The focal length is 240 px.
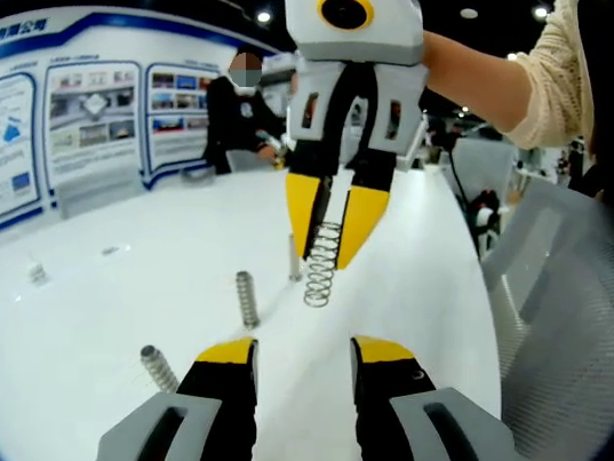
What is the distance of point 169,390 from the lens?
4.54 inches

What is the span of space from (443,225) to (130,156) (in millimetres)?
2248

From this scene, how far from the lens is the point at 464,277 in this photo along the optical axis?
0.903 feet

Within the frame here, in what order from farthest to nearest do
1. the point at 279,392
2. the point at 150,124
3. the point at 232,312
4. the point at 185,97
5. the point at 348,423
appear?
the point at 185,97, the point at 150,124, the point at 232,312, the point at 279,392, the point at 348,423

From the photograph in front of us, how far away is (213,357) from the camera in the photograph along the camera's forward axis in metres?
0.085

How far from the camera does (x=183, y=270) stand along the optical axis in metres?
0.309

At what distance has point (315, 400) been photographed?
5.52 inches

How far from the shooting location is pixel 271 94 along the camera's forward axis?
261.0cm

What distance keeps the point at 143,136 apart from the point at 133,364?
223.3 cm

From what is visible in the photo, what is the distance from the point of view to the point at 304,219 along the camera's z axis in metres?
0.132

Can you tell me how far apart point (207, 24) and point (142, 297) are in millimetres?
3037

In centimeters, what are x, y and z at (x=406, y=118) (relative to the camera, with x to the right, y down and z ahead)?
(5.4, -6.0, 11.3)

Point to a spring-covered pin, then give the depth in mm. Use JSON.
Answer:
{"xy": [247, 296], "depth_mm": 204}

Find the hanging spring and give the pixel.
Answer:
(320,271)

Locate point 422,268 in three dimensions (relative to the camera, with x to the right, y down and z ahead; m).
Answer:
(0.161, 0.053, 0.309)

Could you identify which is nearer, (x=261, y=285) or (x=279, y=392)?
(x=279, y=392)

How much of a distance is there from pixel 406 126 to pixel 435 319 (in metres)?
0.191

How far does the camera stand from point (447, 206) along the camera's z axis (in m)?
0.610

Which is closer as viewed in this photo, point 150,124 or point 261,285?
point 261,285

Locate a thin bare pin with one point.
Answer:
(295,256)
